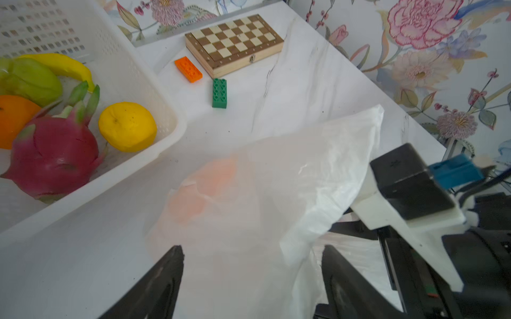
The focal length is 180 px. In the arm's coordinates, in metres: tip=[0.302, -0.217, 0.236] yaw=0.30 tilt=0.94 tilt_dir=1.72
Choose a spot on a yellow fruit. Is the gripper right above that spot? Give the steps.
Yellow fruit: pixel (127, 127)
Going straight down, the gripper lands at: (223, 253)
Offset right in the picture ≈ -0.156 m
Offset up in the picture ≈ 0.159 m
Picture right, in the arm's axes = (cos(yaw), sin(yaw)) = (cos(0.30), sin(0.30)) = (0.955, 0.296)
Picture up, in the arm's axes = (-sin(yaw), cos(yaw)) = (-0.296, 0.955)
Move = offset right × picture right + offset up × picture up = -0.156 × (0.955, 0.296) + 0.159 × (-0.296, 0.955) = (-0.196, 0.106) m
New position = tip + move = (0.302, -0.217) + (-0.196, 0.106) = (0.106, -0.111) m
Length of the move = √((-0.196)² + 0.106²) = 0.223 m
Lined up (within 0.02 m)? 0.223 ≥ 0.02, so no
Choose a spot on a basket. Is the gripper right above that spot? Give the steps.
Basket: pixel (138, 69)
Going straight down, the gripper lands at: (223, 253)
Offset right in the picture ≈ -0.154 m
Offset up in the picture ≈ 0.246 m
Picture right, in the arm's axes = (cos(yaw), sin(yaw)) = (cos(0.30), sin(0.30)) = (0.955, 0.296)
Picture up, in the arm's axes = (-sin(yaw), cos(yaw)) = (-0.296, 0.955)
Move = offset right × picture right + offset up × picture up = -0.154 × (0.955, 0.296) + 0.246 × (-0.296, 0.955) = (-0.220, 0.189) m
New position = tip + move = (0.302, -0.217) + (-0.220, 0.189) = (0.082, -0.028) m
Length of the move = √((-0.220)² + 0.189²) = 0.290 m
Lined up (within 0.02 m)? 0.290 ≥ 0.02, so no
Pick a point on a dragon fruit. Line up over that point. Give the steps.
Dragon fruit: pixel (55, 157)
Going straight down, the gripper lands at: (223, 253)
Offset right in the picture ≈ -0.217 m
Offset up in the picture ≈ 0.102 m
Picture right, in the arm's axes = (cos(yaw), sin(yaw)) = (cos(0.30), sin(0.30)) = (0.955, 0.296)
Picture up, in the arm's axes = (-sin(yaw), cos(yaw)) = (-0.296, 0.955)
Move = offset right × picture right + offset up × picture up = -0.217 × (0.955, 0.296) + 0.102 × (-0.296, 0.955) = (-0.237, 0.033) m
New position = tip + move = (0.302, -0.217) + (-0.237, 0.033) = (0.065, -0.184) m
Length of the move = √((-0.237)² + 0.033²) = 0.239 m
Lined up before moving (within 0.02 m)? 0.239 ≥ 0.02, so no
